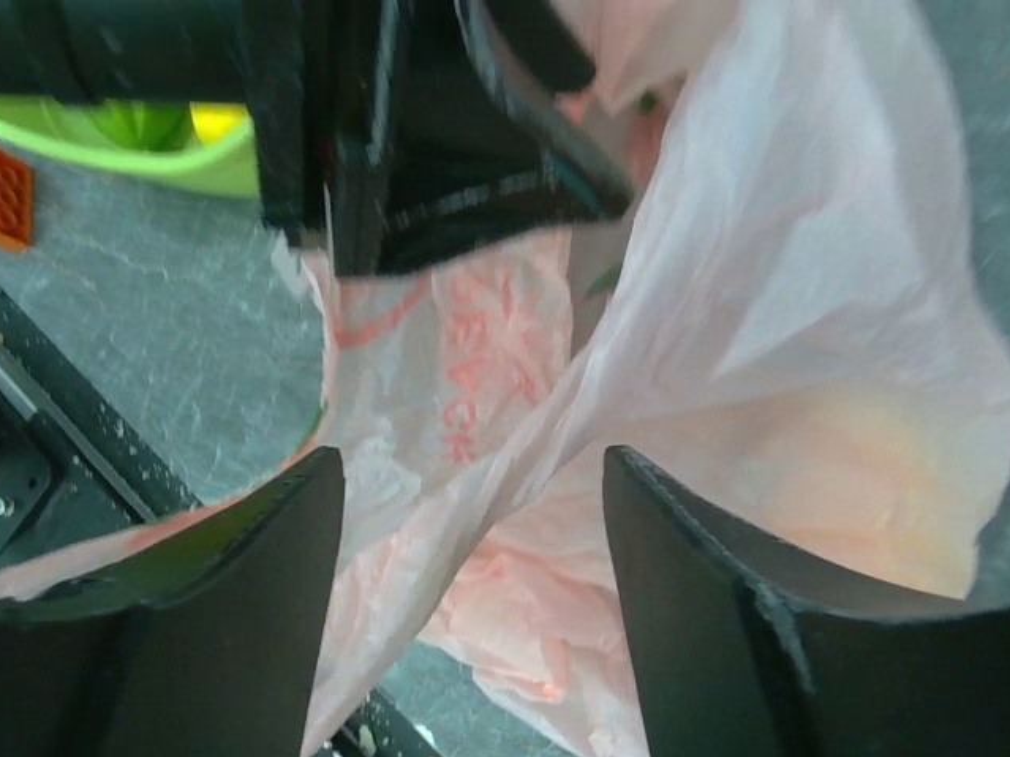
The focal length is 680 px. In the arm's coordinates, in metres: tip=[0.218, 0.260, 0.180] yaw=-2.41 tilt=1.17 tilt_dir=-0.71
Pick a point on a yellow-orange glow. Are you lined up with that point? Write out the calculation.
Yellow-orange glow: pixel (890, 474)
Spot straight below the gripper: (588, 513)
Gap right in the picture ≈ 0.111 m
Gap up in the picture ≈ 0.007 m
Picture right, in the arm's axes = (cos(yaw), sin(yaw)) = (cos(-2.41), sin(-2.41)) = (-0.744, -0.668)
Picture up, in the arm's axes = (-sin(yaw), cos(yaw)) = (0.668, -0.744)
Move = gap right × picture right + gap up × picture up = 0.111 × (-0.744, -0.668) + 0.007 × (0.668, -0.744) = (-0.078, -0.079) m
Target = tip + move = (0.218, 0.260) + (-0.078, -0.079) = (0.140, 0.181) m
Distance to move = √((-0.078)² + (-0.079)²) = 0.111 m
Lined up (within 0.02 m)? 0.111 ≥ 0.02, so no
